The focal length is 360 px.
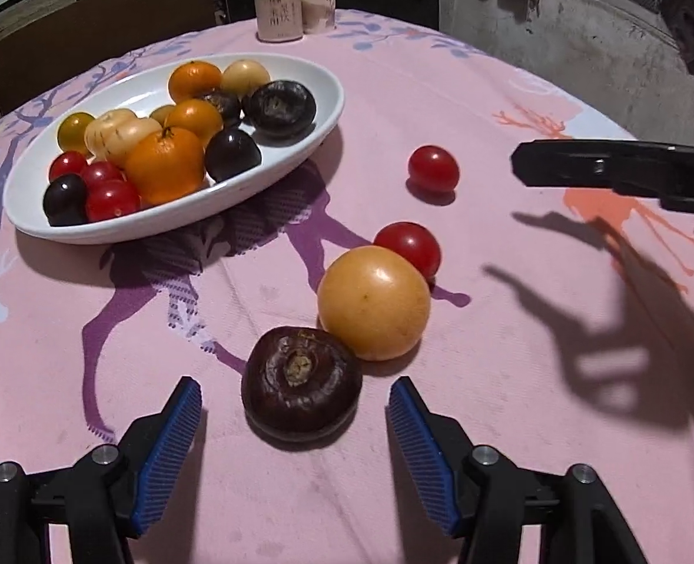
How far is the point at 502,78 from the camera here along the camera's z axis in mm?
365

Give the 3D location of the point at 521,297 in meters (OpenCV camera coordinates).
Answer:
(0.089, 0.007, 0.168)

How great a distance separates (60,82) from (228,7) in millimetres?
634

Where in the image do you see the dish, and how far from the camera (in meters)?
(323, 128), 0.182 meters

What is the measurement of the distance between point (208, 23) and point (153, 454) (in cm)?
141.4

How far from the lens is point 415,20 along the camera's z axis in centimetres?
134.9

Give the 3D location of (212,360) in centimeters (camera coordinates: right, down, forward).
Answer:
(-5.5, 3.2, 13.8)

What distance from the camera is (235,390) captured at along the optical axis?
0.132 metres

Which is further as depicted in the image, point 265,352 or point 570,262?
point 570,262

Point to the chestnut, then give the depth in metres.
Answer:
(301,382), 0.115 metres

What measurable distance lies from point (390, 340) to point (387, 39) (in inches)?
19.01

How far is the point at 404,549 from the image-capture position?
0.322 ft

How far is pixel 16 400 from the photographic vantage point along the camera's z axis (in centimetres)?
11.0

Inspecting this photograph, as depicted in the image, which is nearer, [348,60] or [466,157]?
[466,157]

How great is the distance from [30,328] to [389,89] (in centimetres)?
34.6

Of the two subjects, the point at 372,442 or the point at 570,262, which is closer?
the point at 372,442

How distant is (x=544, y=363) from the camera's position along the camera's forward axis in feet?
0.478

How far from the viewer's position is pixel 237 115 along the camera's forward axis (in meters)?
0.236

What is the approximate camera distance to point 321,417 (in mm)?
111
